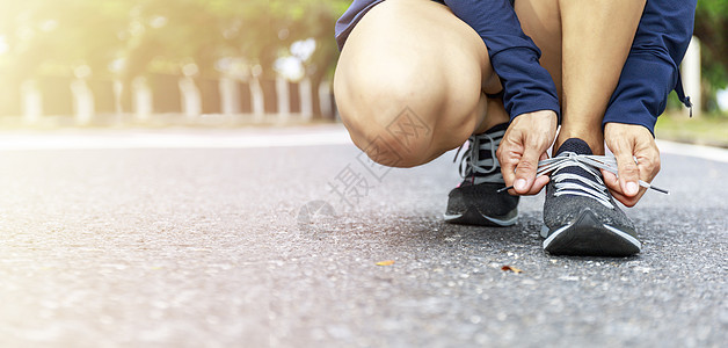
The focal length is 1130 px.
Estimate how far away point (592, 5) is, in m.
1.289
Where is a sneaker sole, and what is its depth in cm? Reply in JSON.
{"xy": [589, 239], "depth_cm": 115.1}
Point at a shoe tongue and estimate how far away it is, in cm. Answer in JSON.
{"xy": [577, 150], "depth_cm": 124.4}
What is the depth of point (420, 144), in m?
1.208
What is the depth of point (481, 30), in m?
1.295
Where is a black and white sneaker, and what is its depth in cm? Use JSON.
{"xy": [583, 208], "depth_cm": 116.0}
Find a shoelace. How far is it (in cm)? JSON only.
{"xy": [588, 182], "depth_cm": 120.7}
